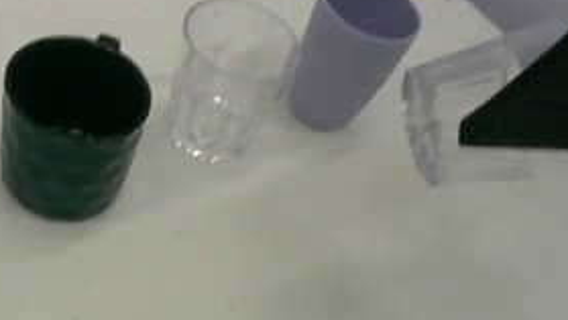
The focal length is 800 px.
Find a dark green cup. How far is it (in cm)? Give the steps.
Pixel: (78, 100)
Edge pixels: (76, 37), (76, 219)
Size in the image = 219 - 37 = 182 px
Actual size ≈ 11.3 cm
Depth = focal length · actual size / size in the image = 800 · 11.3 / 182 = 49.7 cm
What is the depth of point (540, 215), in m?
0.652
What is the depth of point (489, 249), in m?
0.613
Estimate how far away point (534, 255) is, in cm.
62.3
